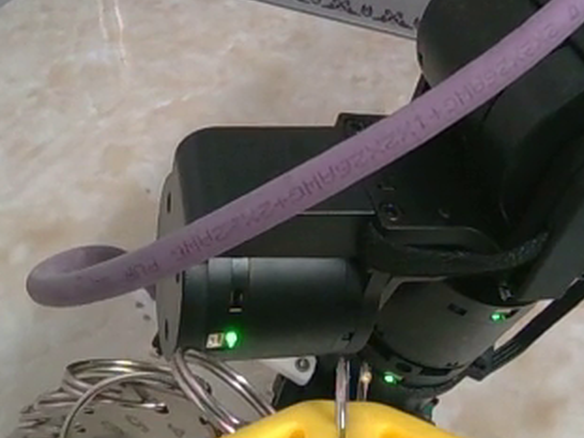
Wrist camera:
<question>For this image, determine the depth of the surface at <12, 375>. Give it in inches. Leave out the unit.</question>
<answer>16.9</answer>
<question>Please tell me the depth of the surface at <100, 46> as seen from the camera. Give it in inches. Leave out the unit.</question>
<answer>26.0</answer>
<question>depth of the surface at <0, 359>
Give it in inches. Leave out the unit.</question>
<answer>17.2</answer>
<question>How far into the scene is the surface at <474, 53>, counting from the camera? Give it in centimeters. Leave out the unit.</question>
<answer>19.1</answer>
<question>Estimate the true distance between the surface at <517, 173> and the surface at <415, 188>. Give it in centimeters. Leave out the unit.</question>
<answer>3.6</answer>
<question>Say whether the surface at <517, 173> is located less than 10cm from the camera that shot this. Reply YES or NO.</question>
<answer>NO.</answer>
